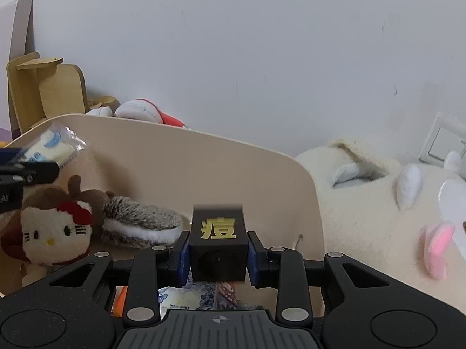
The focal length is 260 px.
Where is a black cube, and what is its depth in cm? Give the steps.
Location: (218, 242)
Edge pixels: (189, 243), (248, 243)
Apparent size = 248 - 189 = 59 px
Real size ≈ 2.8 cm
Depth = focal length × real size / apparent size = 260 × 2.8 / 59 = 12.3 cm
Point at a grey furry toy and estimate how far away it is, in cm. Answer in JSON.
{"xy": [143, 221], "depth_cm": 25.0}
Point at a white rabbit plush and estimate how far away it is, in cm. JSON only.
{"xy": [431, 223], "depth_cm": 15.1}
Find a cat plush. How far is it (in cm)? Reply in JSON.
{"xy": [55, 234], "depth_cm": 18.2}
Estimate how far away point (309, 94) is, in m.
0.35
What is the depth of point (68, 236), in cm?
18.8
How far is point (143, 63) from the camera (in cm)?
39.5
